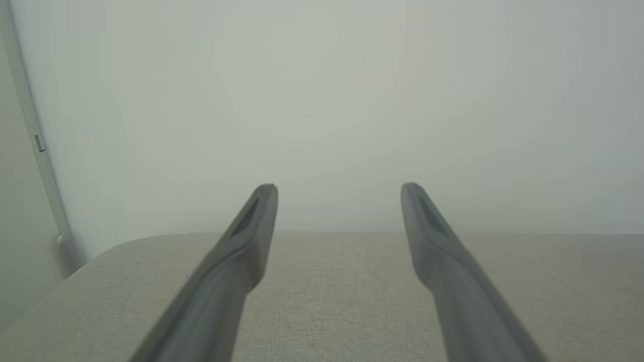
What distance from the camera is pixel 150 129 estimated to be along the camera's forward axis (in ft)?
2.23

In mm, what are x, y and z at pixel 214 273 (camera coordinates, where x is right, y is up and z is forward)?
(-24, -21, 73)

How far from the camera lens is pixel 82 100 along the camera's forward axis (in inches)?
26.33

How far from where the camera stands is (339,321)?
32.8 centimetres

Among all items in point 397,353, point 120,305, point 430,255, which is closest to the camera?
point 430,255

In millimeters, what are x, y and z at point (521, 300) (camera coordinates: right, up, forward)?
(229, -138, 343)

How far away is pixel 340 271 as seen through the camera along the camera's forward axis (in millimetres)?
413

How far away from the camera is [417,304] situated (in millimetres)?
346

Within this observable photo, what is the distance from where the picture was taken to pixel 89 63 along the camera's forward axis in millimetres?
641

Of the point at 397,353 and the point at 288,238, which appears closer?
the point at 397,353

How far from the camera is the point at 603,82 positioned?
585 millimetres

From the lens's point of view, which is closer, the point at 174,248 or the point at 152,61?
the point at 174,248

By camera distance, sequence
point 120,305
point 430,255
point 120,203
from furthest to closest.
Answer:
point 120,203 > point 120,305 > point 430,255

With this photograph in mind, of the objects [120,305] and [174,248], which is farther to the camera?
[174,248]

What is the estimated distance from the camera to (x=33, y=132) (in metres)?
0.68

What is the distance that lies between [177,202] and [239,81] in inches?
12.24

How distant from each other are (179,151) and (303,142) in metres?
0.27

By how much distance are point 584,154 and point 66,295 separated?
949mm

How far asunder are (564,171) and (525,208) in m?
0.12

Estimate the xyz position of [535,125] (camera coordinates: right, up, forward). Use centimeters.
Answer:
(45.5, 11.9, 62.6)

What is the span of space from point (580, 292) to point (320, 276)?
31.7 cm

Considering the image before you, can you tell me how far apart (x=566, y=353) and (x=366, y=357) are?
19.1 cm

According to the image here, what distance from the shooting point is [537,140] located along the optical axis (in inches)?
25.05
